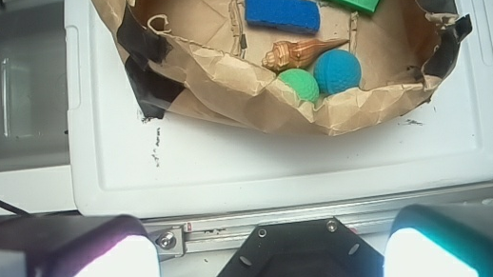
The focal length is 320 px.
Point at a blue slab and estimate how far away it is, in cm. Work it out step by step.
Location: (287, 13)
Edge pixels: (245, 5), (319, 18)
Apparent size = sqrt((319 - 245)^2 + (18 - 5)^2) = 75 px
Physical size ≈ 6.9 cm
Depth = focal length * physical size / apparent size = 320 * 6.9 / 75 = 29.4 cm
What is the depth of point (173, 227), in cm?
29.2
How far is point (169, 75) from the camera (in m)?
0.199
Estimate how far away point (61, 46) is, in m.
0.331
